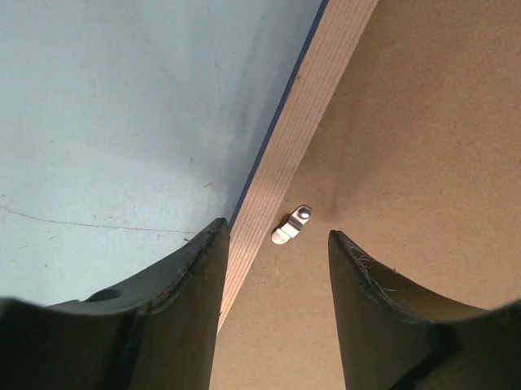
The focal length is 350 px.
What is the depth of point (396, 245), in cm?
17.7
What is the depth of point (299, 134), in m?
0.145
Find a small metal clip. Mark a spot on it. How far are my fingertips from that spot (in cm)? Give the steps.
Where the fingertips would meet: at (278, 238), depth ≈ 14.9 cm
Small metal clip: at (288, 231), depth ≈ 16.9 cm
Forward = object depth - fingertip depth = 16.9 - 14.9 = 2.0 cm
Right of the fingertips ≈ 0.5 cm
Down from the fingertips ≈ -0.1 cm
Distance = √(forward² + right² + down²) = √(2.0² + 0.5² + (-0.1)²) = 2.1 cm
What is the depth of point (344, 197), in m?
0.163
